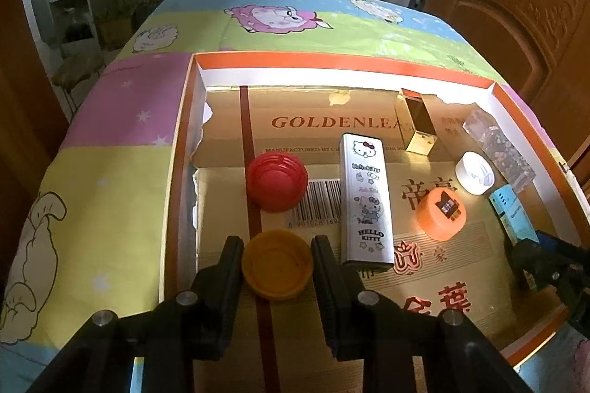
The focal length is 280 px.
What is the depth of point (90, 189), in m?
0.144
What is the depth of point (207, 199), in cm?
14.3
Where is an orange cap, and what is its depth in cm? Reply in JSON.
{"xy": [441, 213], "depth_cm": 13.7}
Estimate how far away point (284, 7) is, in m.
0.357
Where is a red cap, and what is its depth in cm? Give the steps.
Position in the image: (278, 181)
Endpoints: (277, 150), (277, 213)
Size in the image = 213 - 150 = 63 px
Actual size ~ 3.2 cm
Depth = focal length * actual size / size in the image = 280 * 3.2 / 63 = 14.2 cm
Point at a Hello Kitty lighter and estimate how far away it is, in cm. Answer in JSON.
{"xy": [364, 198], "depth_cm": 13.9}
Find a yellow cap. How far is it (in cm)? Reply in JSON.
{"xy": [278, 267], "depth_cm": 11.7}
